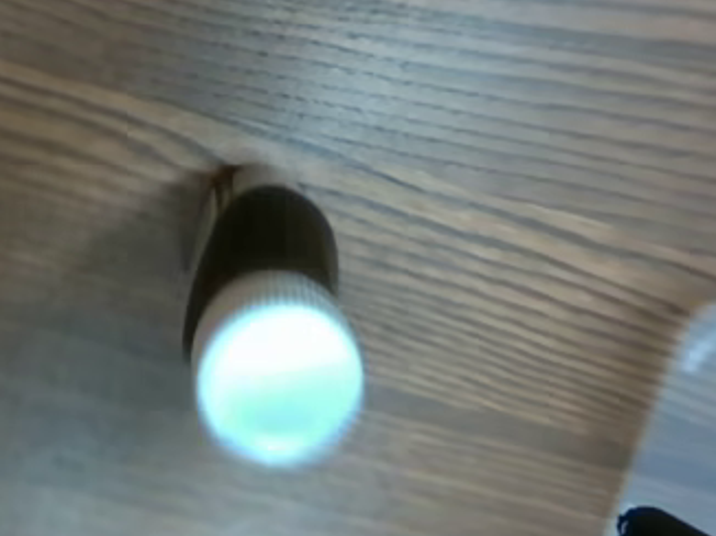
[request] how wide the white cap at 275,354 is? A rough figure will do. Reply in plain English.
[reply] Width-wise, the white cap at 275,354 comes in at 3 cm.
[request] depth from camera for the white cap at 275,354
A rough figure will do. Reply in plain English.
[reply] Along the camera's viewing axis, the white cap at 275,354 is 12 cm out.
